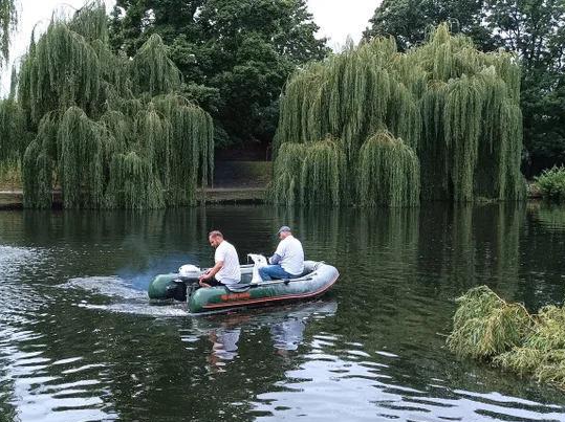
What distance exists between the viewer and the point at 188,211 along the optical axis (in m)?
30.7

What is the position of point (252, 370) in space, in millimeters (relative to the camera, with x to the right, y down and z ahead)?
(-335, 1730, 9240)

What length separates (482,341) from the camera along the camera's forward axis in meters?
9.72

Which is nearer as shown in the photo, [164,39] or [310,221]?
[310,221]

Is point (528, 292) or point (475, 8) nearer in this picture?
point (528, 292)

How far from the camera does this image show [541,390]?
8802 mm

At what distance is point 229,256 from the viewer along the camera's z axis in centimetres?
1246

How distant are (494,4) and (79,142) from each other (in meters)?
29.7

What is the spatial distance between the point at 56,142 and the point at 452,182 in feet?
51.3

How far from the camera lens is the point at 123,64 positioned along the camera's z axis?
32307 mm

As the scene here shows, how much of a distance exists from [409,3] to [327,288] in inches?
1469

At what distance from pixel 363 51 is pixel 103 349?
24.0 metres

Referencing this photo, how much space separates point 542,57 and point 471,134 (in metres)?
20.5

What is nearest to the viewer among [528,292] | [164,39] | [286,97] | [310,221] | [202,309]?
[202,309]

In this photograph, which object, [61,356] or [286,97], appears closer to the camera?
[61,356]

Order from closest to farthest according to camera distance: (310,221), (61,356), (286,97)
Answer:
(61,356) → (310,221) → (286,97)

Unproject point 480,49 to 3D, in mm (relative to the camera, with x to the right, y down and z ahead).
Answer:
(11174, -9176, 49114)

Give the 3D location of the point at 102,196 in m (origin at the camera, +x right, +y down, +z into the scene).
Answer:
(-6.31, -0.51, 29.21)

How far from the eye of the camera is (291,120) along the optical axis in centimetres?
3255

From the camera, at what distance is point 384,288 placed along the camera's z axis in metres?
14.5

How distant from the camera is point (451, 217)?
2787cm

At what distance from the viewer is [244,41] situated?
137 ft

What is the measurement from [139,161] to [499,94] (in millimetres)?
14089
